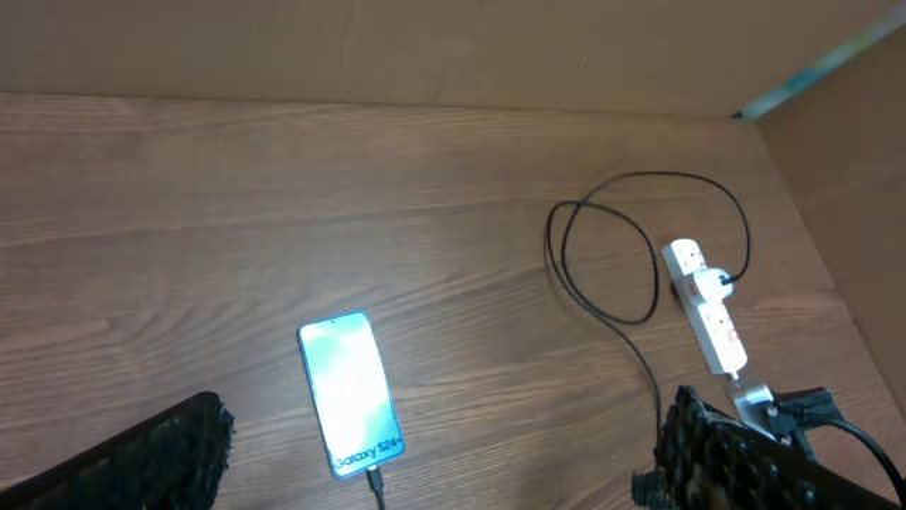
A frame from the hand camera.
Suppose you drive the end effector forward by 600 millimetres. Would you still come up short of the phone? True or false?
False
Sideways move to line up with the phone, please.
That's 109 millimetres to the left.
